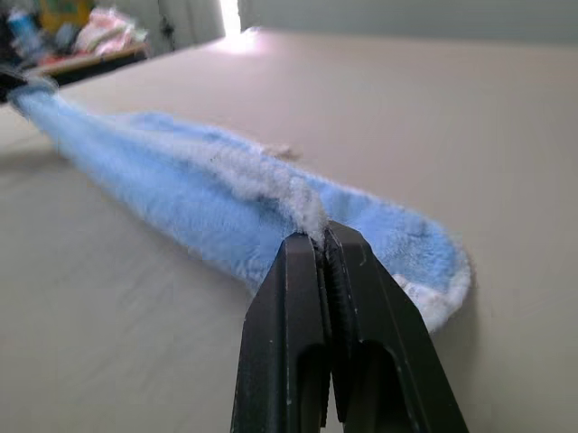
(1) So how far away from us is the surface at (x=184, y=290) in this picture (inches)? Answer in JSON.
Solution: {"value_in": 8.2}
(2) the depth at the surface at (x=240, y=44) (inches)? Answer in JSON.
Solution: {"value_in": 32.9}
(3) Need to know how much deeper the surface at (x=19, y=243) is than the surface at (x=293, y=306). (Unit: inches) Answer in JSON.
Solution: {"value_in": 8.4}
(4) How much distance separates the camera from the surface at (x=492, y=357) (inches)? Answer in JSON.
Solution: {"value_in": 6.0}
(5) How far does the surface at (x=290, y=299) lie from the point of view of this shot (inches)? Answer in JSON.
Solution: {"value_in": 2.5}
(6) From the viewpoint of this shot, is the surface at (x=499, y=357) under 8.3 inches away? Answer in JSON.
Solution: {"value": true}
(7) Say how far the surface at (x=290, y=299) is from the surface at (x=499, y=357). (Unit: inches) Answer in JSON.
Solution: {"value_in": 5.4}
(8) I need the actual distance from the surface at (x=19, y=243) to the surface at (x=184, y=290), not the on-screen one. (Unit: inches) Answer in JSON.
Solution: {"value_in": 6.6}
